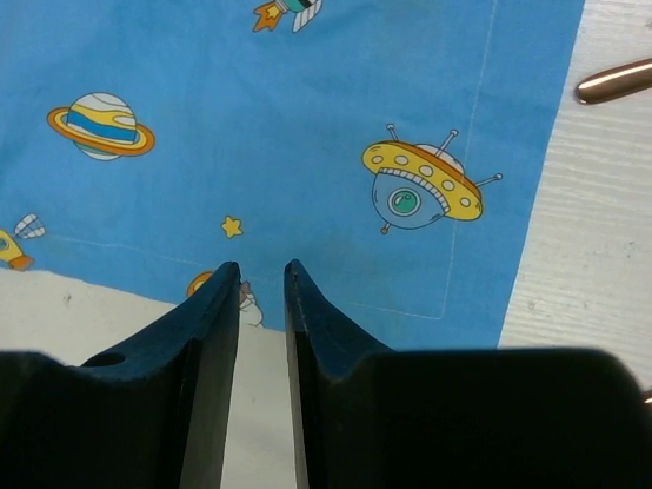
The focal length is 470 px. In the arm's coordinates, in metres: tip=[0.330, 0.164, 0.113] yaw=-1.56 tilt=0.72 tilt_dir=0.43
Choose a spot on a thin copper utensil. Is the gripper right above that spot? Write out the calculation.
Thin copper utensil: at (609, 85)
Where the gripper would land: (325, 212)
Gap right in the image: about 0.111 m
Gap up in the image: about 0.057 m
Image right, in the arm's axes = (cos(yaw), sin(yaw)) = (cos(-1.56), sin(-1.56)) = (0.011, -1.000)
Image up, in the arm's axes = (-sin(yaw), cos(yaw)) = (1.000, 0.011)
Move = gap right * image right + gap up * image up = 0.111 * (0.011, -1.000) + 0.057 * (1.000, 0.011) = (0.058, -0.110) m
Goal = tip + move = (0.330, 0.164) + (0.058, -0.110) = (0.388, 0.054) m
Length of the move = sqrt(0.058^2 + (-0.110)^2) = 0.124 m
Lined up (within 0.02 m)? 0.124 >= 0.02, so no
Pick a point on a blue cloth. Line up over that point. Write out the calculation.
Blue cloth: at (122, 138)
Where the gripper would land: (325, 212)
Gap right in the image: about -0.110 m
Gap up in the image: about 0.035 m
Image right, in the arm's axes = (cos(yaw), sin(yaw)) = (cos(-1.56), sin(-1.56)) = (0.011, -1.000)
Image up, in the arm's axes = (-sin(yaw), cos(yaw)) = (1.000, 0.011)
Move = gap right * image right + gap up * image up = -0.110 * (0.011, -1.000) + 0.035 * (1.000, 0.011) = (0.034, 0.110) m
Goal = tip + move = (0.330, 0.164) + (0.034, 0.110) = (0.364, 0.274) m
Length of the move = sqrt(0.034^2 + 0.110^2) = 0.115 m
Already lined up (within 0.02 m)? 0.115 >= 0.02, so no
